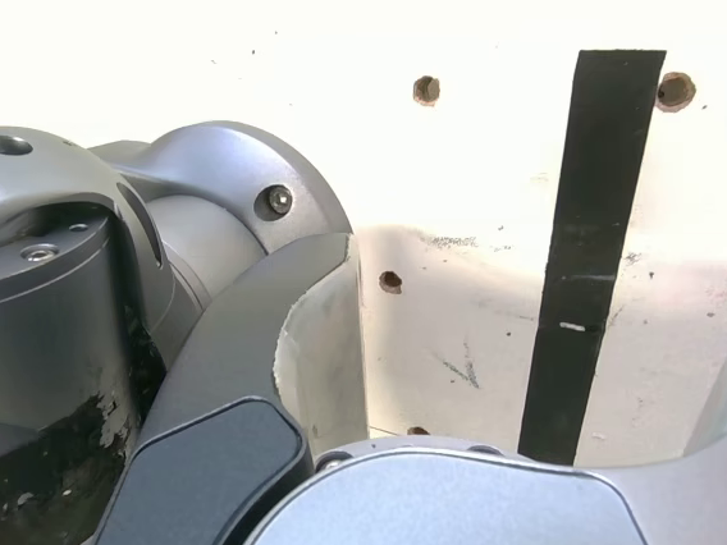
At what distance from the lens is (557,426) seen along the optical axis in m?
0.183

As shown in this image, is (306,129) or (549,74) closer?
(549,74)

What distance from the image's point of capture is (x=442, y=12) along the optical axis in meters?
0.143

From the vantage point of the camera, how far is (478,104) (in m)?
0.149

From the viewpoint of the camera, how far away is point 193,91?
0.608 feet

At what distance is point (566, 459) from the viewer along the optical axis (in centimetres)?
18.7

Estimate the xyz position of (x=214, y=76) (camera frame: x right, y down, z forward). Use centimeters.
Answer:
(-5.4, -7.1, 18.0)

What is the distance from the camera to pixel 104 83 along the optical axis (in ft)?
0.658

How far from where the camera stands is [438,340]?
188 mm

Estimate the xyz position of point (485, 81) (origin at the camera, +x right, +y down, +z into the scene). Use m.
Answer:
(0.035, -0.055, 0.145)

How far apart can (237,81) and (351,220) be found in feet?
0.208

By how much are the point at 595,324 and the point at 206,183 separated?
0.137m

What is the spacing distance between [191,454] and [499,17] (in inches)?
5.23

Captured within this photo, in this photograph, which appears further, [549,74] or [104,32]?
[104,32]

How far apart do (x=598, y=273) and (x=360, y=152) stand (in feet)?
0.279

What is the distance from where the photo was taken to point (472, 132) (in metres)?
0.152

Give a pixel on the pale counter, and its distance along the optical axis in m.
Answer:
(458,31), 0.143 m

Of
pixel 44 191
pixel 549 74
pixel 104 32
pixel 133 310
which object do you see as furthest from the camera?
pixel 104 32
